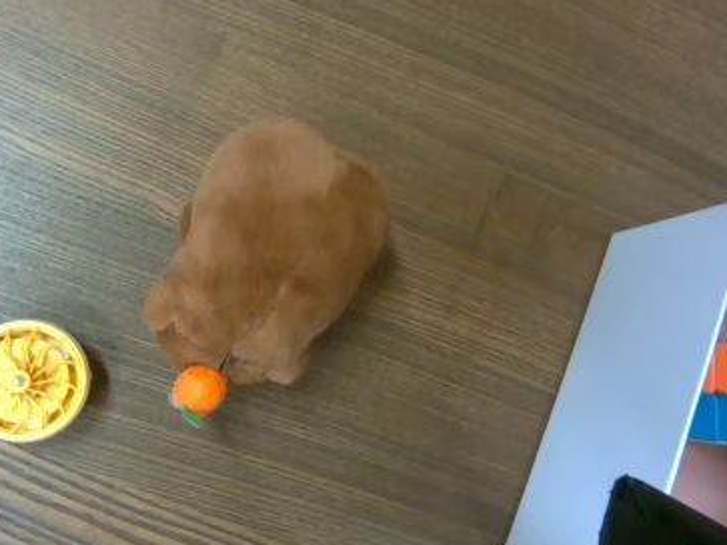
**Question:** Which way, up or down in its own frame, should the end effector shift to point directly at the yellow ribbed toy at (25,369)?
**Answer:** down

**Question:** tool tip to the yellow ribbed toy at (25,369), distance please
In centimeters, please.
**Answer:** about 20.3 centimeters

